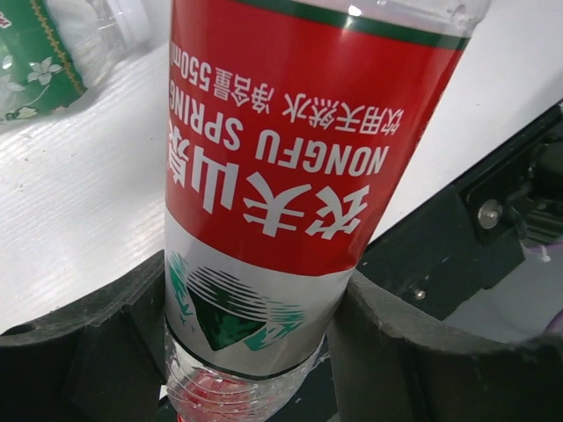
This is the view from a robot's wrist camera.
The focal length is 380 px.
the spot at pixel <236, 108> distance from lens (mm): 67
the spot at pixel <268, 273> distance from lens (mm): 85
the spot at pixel <74, 222> distance from lens (mm): 250
the spot at pixel <40, 134> distance from lens (mm): 231
the spot at pixel <127, 73> distance from lens (mm): 241
the spot at pixel <142, 153> distance from lens (mm): 256
distance between the spot at pixel <74, 222> and the spot at pixel <236, 108> (mm): 227
distance from camera to the spot at pixel <197, 19> (mm): 65
